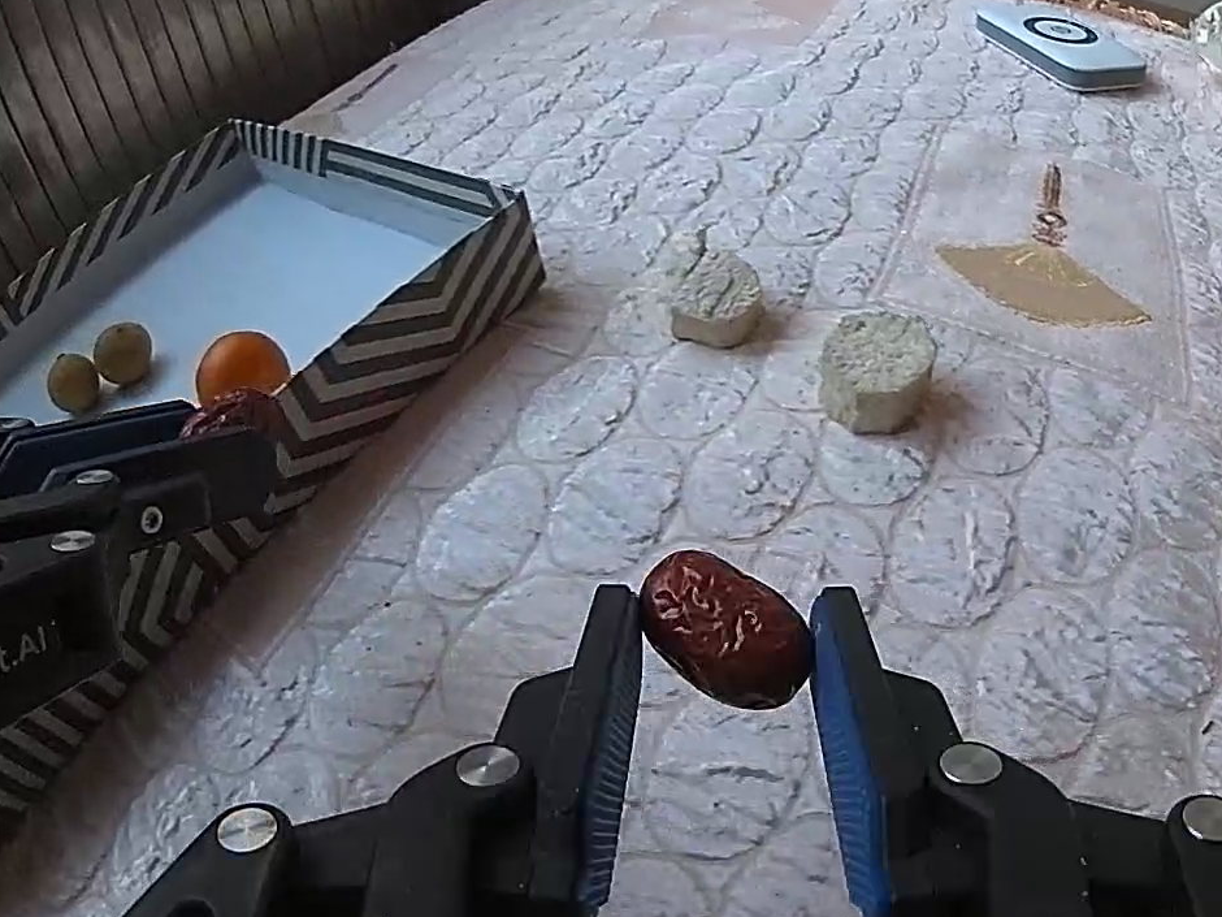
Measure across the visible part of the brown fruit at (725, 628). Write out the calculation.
True size ~ 1.9 cm
Edges: (692, 684), (755, 579)
Size in pixels = sqrt((755 - 692)**2 + (684 - 579)**2) = 122 px
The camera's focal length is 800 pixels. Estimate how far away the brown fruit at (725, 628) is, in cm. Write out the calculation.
Distance = focal length * true size / size in pixels = 800 * 1.9 / 122 = 12.5 cm
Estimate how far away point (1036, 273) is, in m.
0.25
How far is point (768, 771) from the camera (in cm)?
15.1
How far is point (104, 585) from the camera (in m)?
0.09
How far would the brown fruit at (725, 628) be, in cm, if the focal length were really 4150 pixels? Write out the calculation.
Distance = focal length * true size / size in pixels = 4150 * 1.9 / 122 = 64.6 cm
